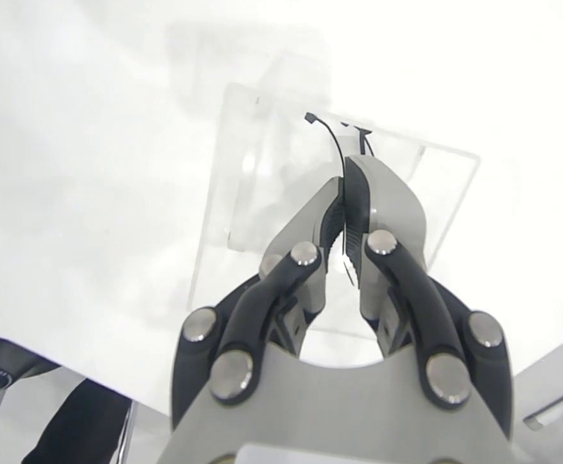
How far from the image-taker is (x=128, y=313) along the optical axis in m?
0.194

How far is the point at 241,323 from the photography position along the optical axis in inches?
2.97

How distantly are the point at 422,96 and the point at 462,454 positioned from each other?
12.4 cm

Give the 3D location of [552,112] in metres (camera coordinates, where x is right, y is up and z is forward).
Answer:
(0.136, 0.058, 0.110)

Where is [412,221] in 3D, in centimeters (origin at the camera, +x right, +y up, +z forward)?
(4.2, 0.3, 8.5)

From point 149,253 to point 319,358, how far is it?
0.122 meters

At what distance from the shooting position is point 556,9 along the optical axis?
8.8 cm

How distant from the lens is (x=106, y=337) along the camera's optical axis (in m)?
0.204

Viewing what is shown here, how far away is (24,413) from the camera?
149.7 centimetres

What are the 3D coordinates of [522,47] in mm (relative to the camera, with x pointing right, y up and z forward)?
(111, 84, 97)

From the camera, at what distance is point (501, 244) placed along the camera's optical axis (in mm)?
150

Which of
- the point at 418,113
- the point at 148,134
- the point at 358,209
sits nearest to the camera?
the point at 358,209

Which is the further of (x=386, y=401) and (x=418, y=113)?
(x=418, y=113)

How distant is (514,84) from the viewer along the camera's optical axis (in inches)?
4.17

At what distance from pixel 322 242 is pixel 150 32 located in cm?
11.2

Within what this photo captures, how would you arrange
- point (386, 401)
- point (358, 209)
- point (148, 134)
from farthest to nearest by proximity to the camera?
point (148, 134)
point (358, 209)
point (386, 401)

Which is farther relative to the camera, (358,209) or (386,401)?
(358,209)

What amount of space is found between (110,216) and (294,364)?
13.3 cm

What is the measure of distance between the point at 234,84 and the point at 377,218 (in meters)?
0.088

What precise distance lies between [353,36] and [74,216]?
15.9 cm

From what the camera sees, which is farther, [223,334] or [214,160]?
[214,160]

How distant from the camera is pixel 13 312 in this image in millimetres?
198

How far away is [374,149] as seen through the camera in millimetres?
131
